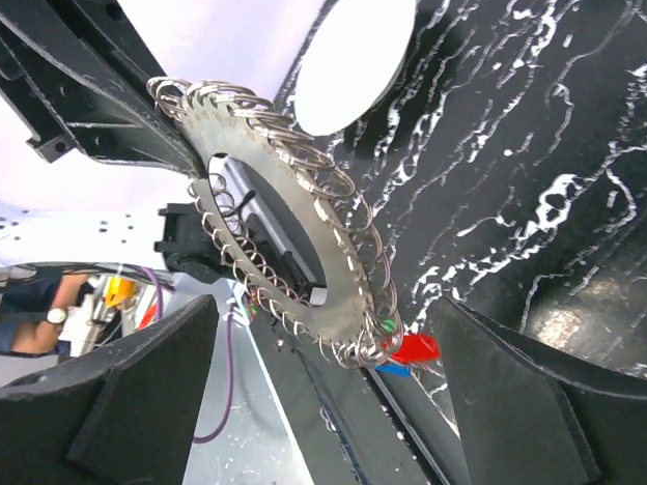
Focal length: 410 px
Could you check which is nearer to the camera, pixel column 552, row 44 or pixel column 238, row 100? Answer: pixel column 238, row 100
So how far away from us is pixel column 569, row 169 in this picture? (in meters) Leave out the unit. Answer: 0.290
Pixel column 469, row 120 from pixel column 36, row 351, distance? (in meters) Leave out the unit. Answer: 1.532
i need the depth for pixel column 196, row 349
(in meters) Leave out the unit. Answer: 0.125
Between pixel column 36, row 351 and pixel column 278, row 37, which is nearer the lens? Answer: pixel column 278, row 37
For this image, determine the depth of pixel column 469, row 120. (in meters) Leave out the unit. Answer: 0.372
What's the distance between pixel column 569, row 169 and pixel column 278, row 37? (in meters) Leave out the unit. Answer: 0.590
